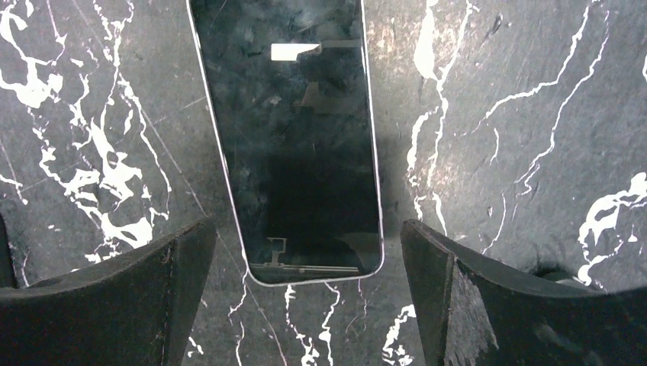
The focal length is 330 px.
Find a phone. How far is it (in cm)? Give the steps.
Position in the image: (281, 47)
Edges: (218, 144), (373, 129)
Apparent size = √((373 − 218)² + (144 − 129)²) = 156 px
True size ≈ 7.0 cm
Depth = focal length × true size / apparent size = 330 × 7.0 / 156 = 14.8 cm
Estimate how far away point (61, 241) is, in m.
0.182
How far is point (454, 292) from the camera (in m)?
0.091
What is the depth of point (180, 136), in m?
0.159
